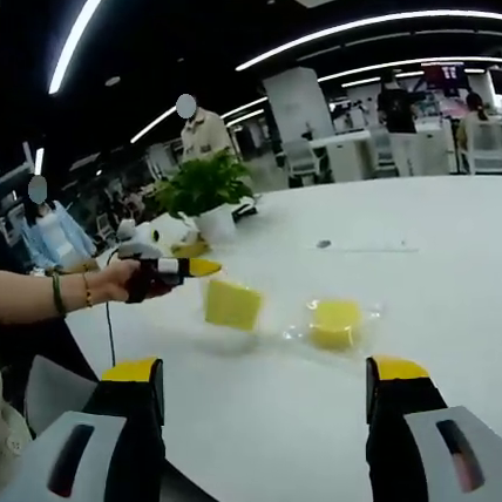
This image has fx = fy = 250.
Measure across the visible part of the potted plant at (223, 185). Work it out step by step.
True span ≈ 27.5 cm
Edges: (189, 216), (244, 167)
Span in pixels = √((244 − 189)² + (216 − 167)²) = 74 px
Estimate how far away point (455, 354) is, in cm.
24.9
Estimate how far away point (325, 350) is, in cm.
35.8
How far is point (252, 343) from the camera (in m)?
0.427
